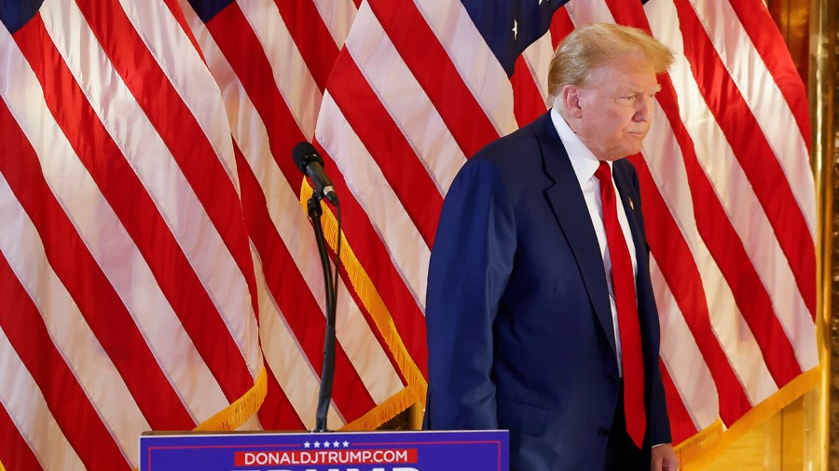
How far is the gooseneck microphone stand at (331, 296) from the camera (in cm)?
624.0
